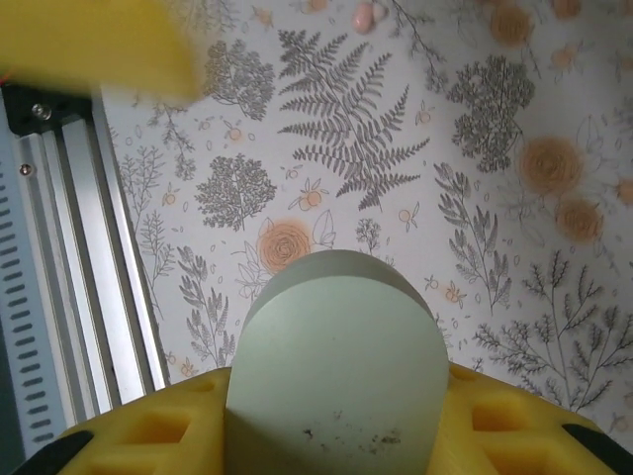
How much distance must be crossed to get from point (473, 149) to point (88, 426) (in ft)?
0.897

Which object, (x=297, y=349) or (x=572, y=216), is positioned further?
(x=572, y=216)

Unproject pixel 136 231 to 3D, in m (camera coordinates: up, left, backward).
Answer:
(0.005, 0.145, -0.306)

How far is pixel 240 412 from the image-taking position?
6.9 centimetres

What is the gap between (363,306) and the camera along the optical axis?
6.5 centimetres

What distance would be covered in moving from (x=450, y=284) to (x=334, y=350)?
0.725 feet

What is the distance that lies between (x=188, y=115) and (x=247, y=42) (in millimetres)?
75

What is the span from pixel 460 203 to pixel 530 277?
69mm

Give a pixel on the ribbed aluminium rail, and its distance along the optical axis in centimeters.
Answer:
(59, 248), 31.4 centimeters

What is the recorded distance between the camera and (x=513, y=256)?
0.264m

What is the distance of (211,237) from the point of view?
0.972 feet

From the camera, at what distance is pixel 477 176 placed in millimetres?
272

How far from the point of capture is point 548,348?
10.04 inches

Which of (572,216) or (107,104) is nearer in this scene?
(572,216)

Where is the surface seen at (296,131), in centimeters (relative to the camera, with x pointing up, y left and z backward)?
(8.1, 1.8, -29.4)

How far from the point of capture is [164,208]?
304mm

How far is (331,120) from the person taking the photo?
0.955 feet

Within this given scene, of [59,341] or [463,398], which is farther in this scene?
[59,341]
